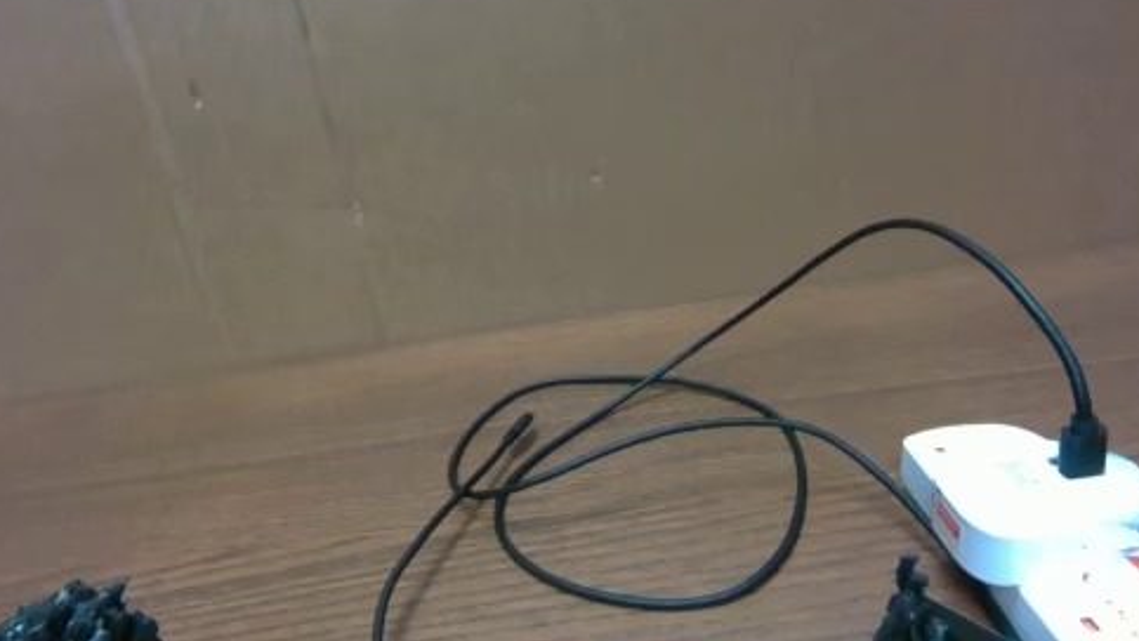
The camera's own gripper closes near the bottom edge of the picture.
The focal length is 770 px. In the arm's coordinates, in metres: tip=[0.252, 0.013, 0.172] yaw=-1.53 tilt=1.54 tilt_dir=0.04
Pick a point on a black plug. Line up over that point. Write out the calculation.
Black plug: at (1083, 437)
Going straight down, the gripper lands: below the image
Error right in the image ~ 0.194 m
Error up in the image ~ 0.169 m
Image right, in the arm's axes = (cos(yaw), sin(yaw)) = (cos(-1.53), sin(-1.53)) = (0.041, -0.999)
Image up, in the arm's axes = (-sin(yaw), cos(yaw)) = (0.999, 0.041)
Move = error right * image right + error up * image up = 0.194 * (0.041, -0.999) + 0.169 * (0.999, 0.041) = (0.177, -0.187) m
New position = tip + move = (0.252, 0.013) + (0.177, -0.187) = (0.429, -0.174) m
Length of the move = sqrt(0.177**2 + (-0.187)**2) = 0.257 m
Lined up before the move (within 0.02 m)? 0.257 >= 0.02, so no
